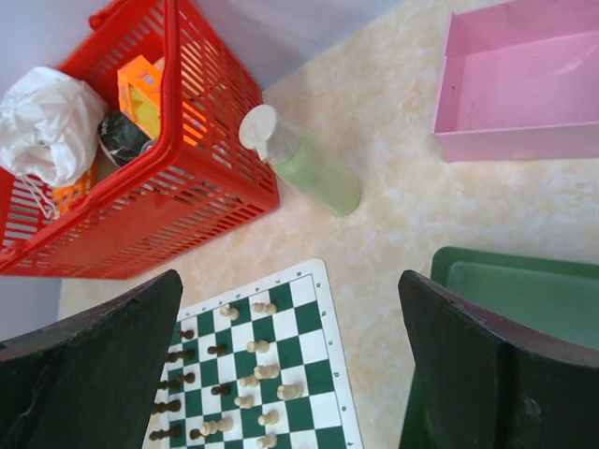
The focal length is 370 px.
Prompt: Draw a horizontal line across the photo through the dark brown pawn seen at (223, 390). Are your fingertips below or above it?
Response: Above.

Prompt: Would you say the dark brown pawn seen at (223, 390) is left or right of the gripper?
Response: Left.

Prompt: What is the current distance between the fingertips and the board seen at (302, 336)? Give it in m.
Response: Approximately 0.347m.

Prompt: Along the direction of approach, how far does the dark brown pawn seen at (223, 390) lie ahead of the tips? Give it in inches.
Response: Approximately 2.8in.

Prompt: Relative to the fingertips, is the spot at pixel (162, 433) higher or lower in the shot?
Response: Lower.

